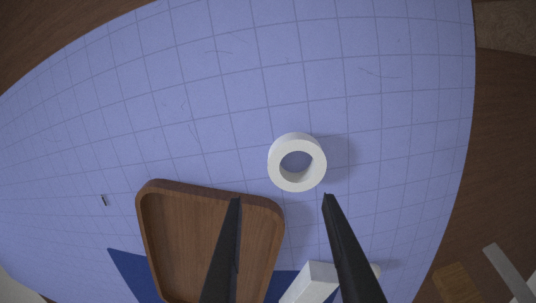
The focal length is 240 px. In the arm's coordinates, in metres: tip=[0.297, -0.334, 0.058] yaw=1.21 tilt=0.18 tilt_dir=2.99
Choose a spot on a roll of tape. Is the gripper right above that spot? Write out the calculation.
Roll of tape: pixel (302, 177)
Where the gripper would land: (278, 134)
Gap right in the picture ≈ 0.022 m
Gap up in the picture ≈ -0.039 m
Picture right, in the arm's axes = (cos(yaw), sin(yaw)) = (cos(1.21), sin(1.21)) = (0.353, 0.936)
Picture up, in the arm's axes = (-sin(yaw), cos(yaw)) = (-0.936, 0.353)
Move = gap right · picture right + gap up · picture up = 0.022 · (0.353, 0.936) + (-0.039) · (-0.936, 0.353) = (0.044, 0.007) m
Target = tip + move = (0.297, -0.334) + (0.044, 0.007) = (0.341, -0.327) m
Length of the move = √(0.044² + 0.007²) = 0.045 m
Lined up (within 0.02 m)? 0.045 ≥ 0.02, so no
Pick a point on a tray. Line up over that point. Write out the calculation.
Tray: pixel (195, 234)
Where the gripper would land: (278, 134)
Gap right in the picture ≈ -0.101 m
Gap up in the picture ≈ -0.124 m
Picture right, in the arm's axes = (cos(yaw), sin(yaw)) = (cos(1.21), sin(1.21)) = (0.353, 0.936)
Picture up, in the arm's axes = (-sin(yaw), cos(yaw)) = (-0.936, 0.353)
Move = gap right · picture right + gap up · picture up = -0.101 · (0.353, 0.936) + (-0.124) · (-0.936, 0.353) = (0.080, -0.138) m
Target = tip + move = (0.297, -0.334) + (0.080, -0.138) = (0.377, -0.472) m
Length of the move = √(0.080² + (-0.138)²) = 0.160 m
Lined up to begin with (within 0.02 m)? 0.160 ≥ 0.02, so no
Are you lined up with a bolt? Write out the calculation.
Bolt: pixel (103, 199)
Where the gripper would land: (278, 134)
Gap right in the picture ≈ -0.225 m
Gap up in the picture ≈ -0.080 m
Picture right, in the arm's axes = (cos(yaw), sin(yaw)) = (cos(1.21), sin(1.21)) = (0.353, 0.936)
Picture up, in the arm's axes = (-sin(yaw), cos(yaw)) = (-0.936, 0.353)
Move = gap right · picture right + gap up · picture up = -0.225 · (0.353, 0.936) + (-0.080) · (-0.936, 0.353) = (-0.005, -0.239) m
Target = tip + move = (0.297, -0.334) + (-0.005, -0.239) = (0.292, -0.573) m
Length of the move = √((-0.005)² + (-0.239)²) = 0.239 m
Lined up (within 0.02 m)? 0.239 ≥ 0.02, so no
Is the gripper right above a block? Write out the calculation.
Block: pixel (312, 283)
Where the gripper would land: (278, 134)
Gap right in the picture ≈ 0.039 m
Gap up in the picture ≈ -0.178 m
Picture right, in the arm's axes = (cos(yaw), sin(yaw)) = (cos(1.21), sin(1.21)) = (0.353, 0.936)
Picture up, in the arm's axes = (-sin(yaw), cos(yaw)) = (-0.936, 0.353)
Move = gap right · picture right + gap up · picture up = 0.039 · (0.353, 0.936) + (-0.178) · (-0.936, 0.353) = (0.180, -0.026) m
Target = tip + move = (0.297, -0.334) + (0.180, -0.026) = (0.477, -0.360) m
Length of the move = √(0.180² + (-0.026)²) = 0.182 m
Lined up (within 0.02 m)? 0.182 ≥ 0.02, so no
